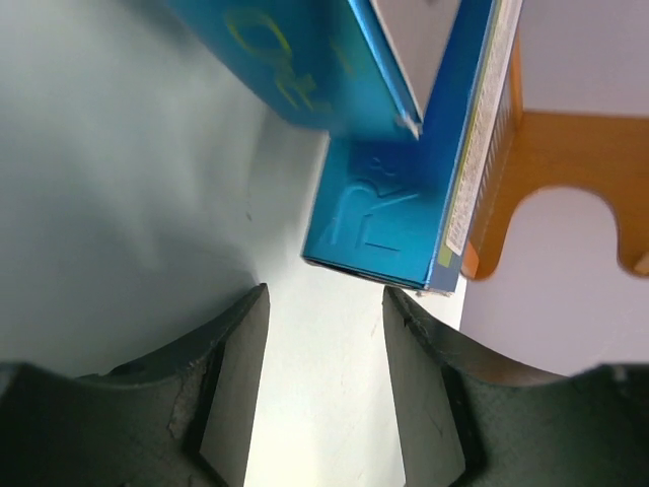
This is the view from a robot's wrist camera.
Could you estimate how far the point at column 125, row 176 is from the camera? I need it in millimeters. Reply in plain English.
The point at column 125, row 176 has a depth from the camera of 92 millimeters.

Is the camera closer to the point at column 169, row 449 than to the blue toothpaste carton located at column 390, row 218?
Yes

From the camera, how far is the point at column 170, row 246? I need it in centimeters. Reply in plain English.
Looking through the camera, the point at column 170, row 246 is about 10.9 centimeters away.

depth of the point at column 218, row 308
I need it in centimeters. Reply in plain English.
From where the picture was taken, the point at column 218, row 308 is about 13.3 centimeters away.

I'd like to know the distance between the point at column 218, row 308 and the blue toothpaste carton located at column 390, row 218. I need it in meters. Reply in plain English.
Going straight from the point at column 218, row 308 to the blue toothpaste carton located at column 390, row 218 covers 0.067 meters.

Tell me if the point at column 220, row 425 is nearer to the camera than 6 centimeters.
No

